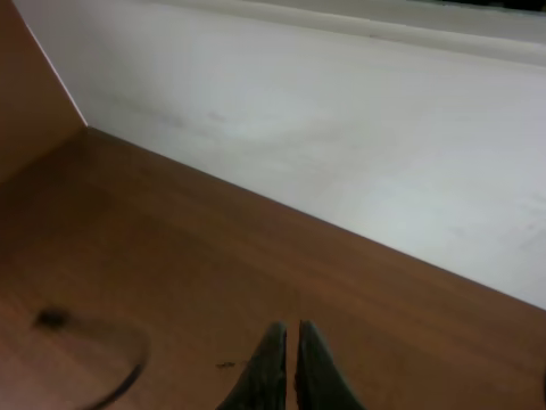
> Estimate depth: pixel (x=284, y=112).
From the viewpoint of this photo, pixel (x=284, y=112) is 23.0 inches away.
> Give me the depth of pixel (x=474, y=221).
The distance from the camera to pixel (x=474, y=221) comes out to 20.2 inches.
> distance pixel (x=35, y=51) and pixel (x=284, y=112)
Measured point to point, pixel (x=35, y=51) and pixel (x=284, y=112) are 26.6 inches apart.
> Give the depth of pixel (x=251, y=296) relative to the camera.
The scene depth at pixel (x=251, y=296) is 24.5 inches.
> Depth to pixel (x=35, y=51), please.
Pixel (x=35, y=51) sits 34.7 inches from the camera.
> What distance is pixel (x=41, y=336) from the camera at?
The distance from the camera to pixel (x=41, y=336) comes out to 24.2 inches.
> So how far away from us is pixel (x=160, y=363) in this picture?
The picture puts pixel (x=160, y=363) at a depth of 22.0 inches.
